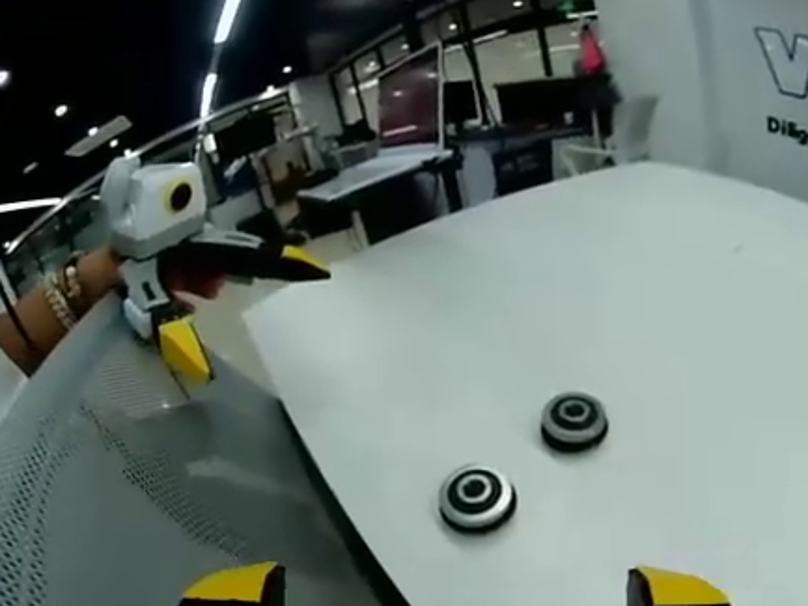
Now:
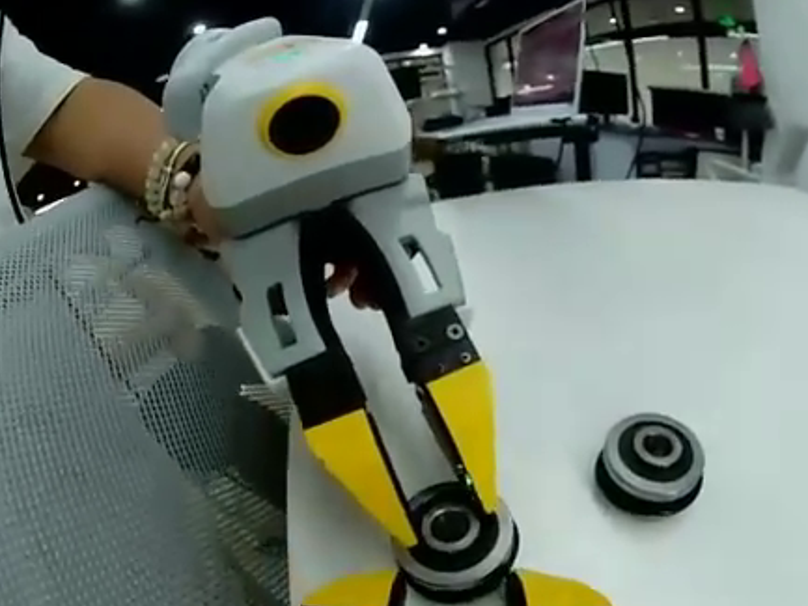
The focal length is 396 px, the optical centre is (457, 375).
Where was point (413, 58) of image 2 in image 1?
[261, 102]
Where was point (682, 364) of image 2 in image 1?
[575, 354]
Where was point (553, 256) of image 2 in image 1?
[457, 292]
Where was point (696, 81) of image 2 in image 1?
[539, 69]
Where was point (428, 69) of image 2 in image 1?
[278, 109]
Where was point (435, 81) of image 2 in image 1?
[286, 120]
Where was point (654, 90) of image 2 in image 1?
[499, 88]
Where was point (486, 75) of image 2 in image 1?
[333, 104]
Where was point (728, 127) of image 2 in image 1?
[576, 110]
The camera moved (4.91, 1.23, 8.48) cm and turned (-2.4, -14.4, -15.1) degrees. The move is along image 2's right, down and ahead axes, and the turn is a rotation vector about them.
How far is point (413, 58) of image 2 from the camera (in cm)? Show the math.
In image 1: (261, 102)
Lens distortion: too large to triangulate
Depth ≈ 393.6 cm
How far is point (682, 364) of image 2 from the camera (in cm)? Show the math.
In image 1: (575, 354)
Lens distortion: too large to triangulate
Depth ≈ 20.1 cm
